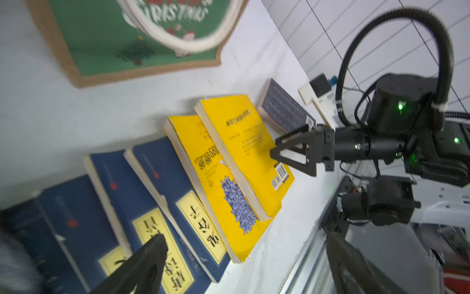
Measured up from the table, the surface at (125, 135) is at 0.0 cm.
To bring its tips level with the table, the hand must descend 17.6 cm.
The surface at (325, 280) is 0.0 cm above the table.
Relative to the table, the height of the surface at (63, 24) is 9.3 cm.
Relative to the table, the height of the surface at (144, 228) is 4.4 cm.
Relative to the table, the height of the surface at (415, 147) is 20.6 cm.
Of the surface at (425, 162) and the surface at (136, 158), the surface at (425, 162) is higher.
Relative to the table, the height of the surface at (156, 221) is 4.2 cm.
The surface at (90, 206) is 4.4 cm above the table.
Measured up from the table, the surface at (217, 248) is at 3.6 cm.
